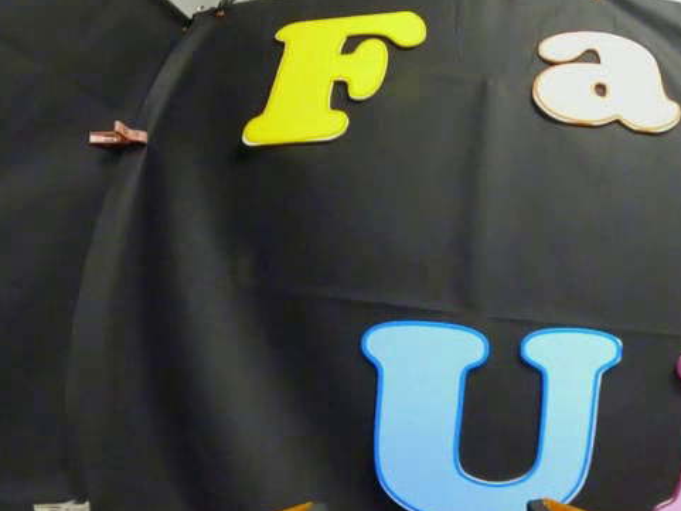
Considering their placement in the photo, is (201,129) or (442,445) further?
(201,129)

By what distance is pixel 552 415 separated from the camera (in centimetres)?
46.6

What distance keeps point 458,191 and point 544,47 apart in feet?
1.097

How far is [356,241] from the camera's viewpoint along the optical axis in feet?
1.988

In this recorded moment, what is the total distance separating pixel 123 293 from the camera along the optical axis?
69.6cm

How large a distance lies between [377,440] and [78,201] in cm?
64.2

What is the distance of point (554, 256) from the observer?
523mm

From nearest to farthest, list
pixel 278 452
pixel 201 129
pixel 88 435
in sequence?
pixel 278 452
pixel 88 435
pixel 201 129

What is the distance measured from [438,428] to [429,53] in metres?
0.638

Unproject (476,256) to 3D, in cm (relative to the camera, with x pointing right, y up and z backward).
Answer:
(17.1, -0.1, -55.3)

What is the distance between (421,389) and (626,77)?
24.36 inches

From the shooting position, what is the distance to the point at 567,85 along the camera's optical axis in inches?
22.88

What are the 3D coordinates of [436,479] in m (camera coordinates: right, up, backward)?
(0.110, -0.313, -0.486)

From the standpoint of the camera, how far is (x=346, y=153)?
648 millimetres

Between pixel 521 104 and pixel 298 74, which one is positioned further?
pixel 298 74

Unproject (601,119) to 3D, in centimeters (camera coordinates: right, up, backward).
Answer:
(36.4, 23.5, -55.2)

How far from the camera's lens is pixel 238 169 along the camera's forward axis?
2.285 feet

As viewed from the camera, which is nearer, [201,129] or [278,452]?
[278,452]

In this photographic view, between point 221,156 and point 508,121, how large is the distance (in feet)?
1.477

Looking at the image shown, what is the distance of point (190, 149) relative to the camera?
0.740m

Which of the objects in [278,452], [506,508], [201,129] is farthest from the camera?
[201,129]

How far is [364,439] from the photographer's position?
53.0 centimetres

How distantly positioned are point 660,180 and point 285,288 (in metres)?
0.549
